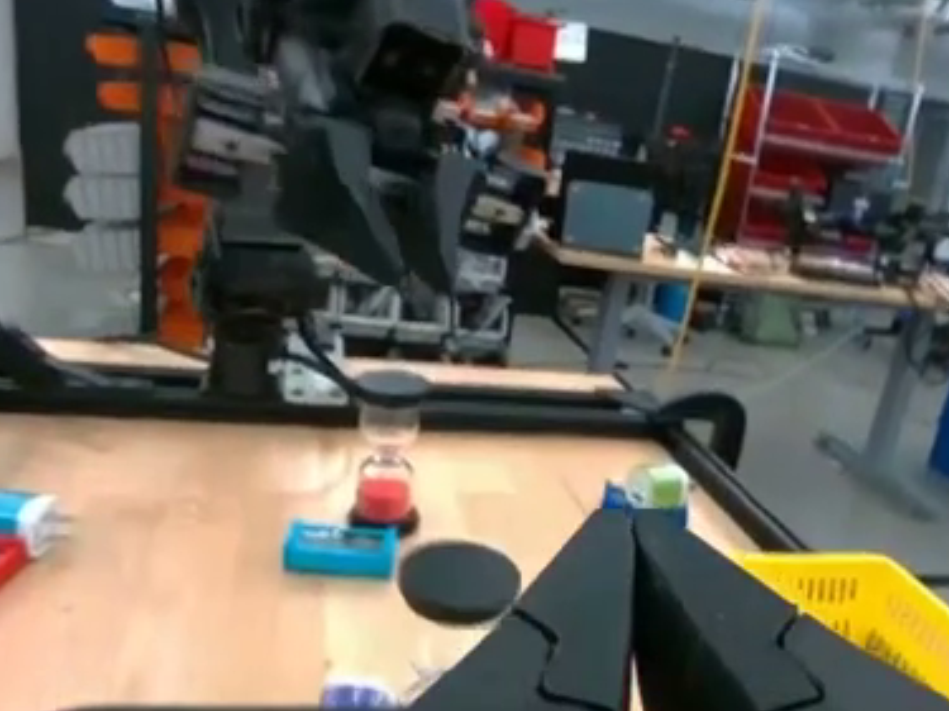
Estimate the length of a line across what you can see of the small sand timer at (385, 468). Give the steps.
Physical size ~ 10.0 cm
Edges: (380, 525), (394, 369)
Size in the image = sqrt((394 - 380)**2 + (525 - 369)**2) = 157 px
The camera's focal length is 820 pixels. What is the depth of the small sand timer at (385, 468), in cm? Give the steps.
Distance = focal length * physical size / size in the image = 820 * 10.0 / 157 = 52.2 cm
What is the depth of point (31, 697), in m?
0.349
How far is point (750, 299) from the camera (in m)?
3.934
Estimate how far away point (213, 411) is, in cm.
63.9
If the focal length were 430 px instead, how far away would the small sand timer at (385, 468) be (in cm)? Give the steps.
Distance = focal length * physical size / size in the image = 430 * 10.0 / 157 = 27.4 cm
